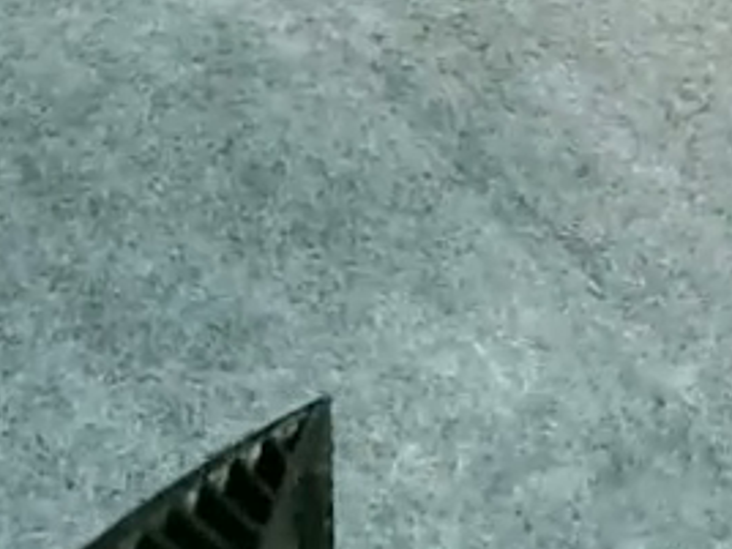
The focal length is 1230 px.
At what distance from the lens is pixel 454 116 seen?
0.244 meters

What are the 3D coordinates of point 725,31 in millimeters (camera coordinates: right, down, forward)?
(78, -53, 265)

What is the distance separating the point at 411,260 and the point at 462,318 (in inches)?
0.57

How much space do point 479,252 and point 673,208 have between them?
0.043 m

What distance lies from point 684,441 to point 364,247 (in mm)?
69

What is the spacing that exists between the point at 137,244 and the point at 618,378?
9.1 cm

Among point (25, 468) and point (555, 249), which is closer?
point (25, 468)

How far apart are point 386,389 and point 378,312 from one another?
15 mm

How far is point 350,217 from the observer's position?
0.231 metres

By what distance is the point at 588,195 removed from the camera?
243mm

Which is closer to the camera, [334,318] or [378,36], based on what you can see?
[334,318]

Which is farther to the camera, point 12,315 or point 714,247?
point 714,247

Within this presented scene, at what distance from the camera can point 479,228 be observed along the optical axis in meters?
0.235

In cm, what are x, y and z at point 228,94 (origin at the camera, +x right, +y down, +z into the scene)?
(-2.6, -3.4, 23.6)

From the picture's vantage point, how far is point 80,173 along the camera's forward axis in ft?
0.735

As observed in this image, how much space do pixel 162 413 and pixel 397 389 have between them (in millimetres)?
41

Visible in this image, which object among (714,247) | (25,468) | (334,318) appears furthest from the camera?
(714,247)

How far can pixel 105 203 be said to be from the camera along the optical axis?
0.731 ft

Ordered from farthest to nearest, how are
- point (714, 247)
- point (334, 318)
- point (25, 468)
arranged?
point (714, 247)
point (334, 318)
point (25, 468)

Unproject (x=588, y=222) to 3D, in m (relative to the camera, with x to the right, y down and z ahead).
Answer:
(0.044, -0.010, 0.240)

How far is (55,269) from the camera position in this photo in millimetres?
216

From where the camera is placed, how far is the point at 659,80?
0.843 ft

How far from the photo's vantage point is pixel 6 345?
210mm
